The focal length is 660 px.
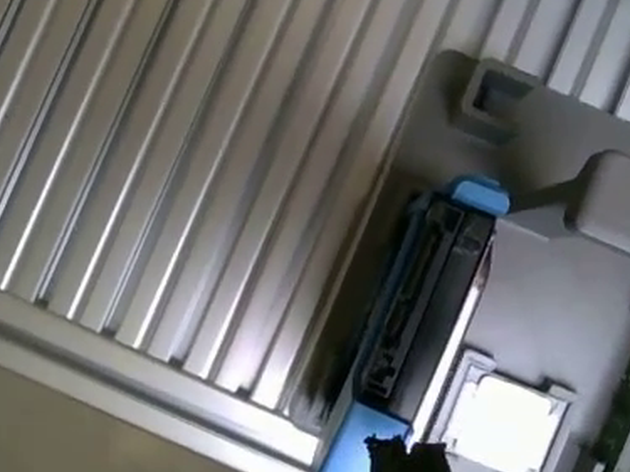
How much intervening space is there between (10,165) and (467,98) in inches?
9.68

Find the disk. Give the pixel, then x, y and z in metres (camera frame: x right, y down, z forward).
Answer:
(424,311), at (0.033, 0.022, 0.196)

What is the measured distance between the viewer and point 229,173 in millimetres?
358

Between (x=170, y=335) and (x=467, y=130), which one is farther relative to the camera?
(x=170, y=335)

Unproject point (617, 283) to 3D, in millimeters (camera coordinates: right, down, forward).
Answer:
(157, 25, 335)

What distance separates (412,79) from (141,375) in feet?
0.703

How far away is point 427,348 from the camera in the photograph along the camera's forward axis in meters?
0.196

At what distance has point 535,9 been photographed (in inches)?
13.59

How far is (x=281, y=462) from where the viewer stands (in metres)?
0.357

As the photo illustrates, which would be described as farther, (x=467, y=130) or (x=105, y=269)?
(x=105, y=269)

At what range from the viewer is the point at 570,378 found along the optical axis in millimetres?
336

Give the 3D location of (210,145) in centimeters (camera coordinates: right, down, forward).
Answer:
(-5.6, -4.9, 35.8)

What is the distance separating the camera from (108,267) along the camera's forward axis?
14.29 inches

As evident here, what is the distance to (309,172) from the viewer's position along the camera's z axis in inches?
13.94

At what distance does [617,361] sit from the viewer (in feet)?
1.098

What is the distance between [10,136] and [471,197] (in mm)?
280

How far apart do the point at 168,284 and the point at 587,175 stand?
0.230 m

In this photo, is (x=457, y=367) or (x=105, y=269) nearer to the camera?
(x=457, y=367)
